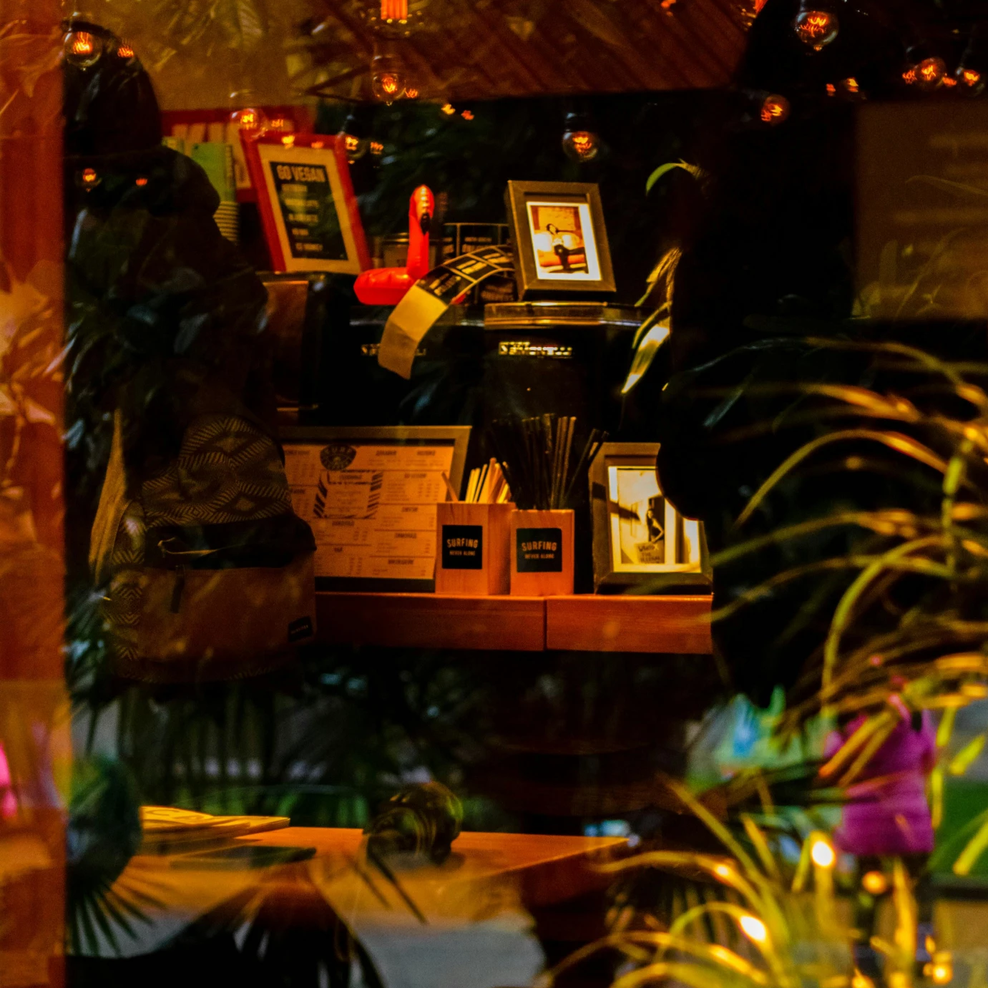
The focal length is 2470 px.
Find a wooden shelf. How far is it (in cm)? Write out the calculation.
Pixel: (518, 621)
Edges: (320, 618), (706, 624)
Span in pixels = sqrt((706 - 320)^2 + (624 - 618)^2) = 386 px
True span ≈ 59.6 cm
Distance = focal length * true span / span in pixels = 2470 * 59.6 / 386 = 381.4 cm
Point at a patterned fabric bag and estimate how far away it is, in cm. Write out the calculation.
Pixel: (204, 557)
Edges: (197, 678), (214, 413)
Span in pixels = sqrt((214 - 197)^2 + (678 - 413)^2) = 266 px
True span ≈ 42.1 cm
Distance = focal length * true span / span in pixels = 2470 * 42.1 / 266 = 390.9 cm
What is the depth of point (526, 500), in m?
3.824
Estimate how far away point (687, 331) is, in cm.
365.6
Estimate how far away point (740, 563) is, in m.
3.583
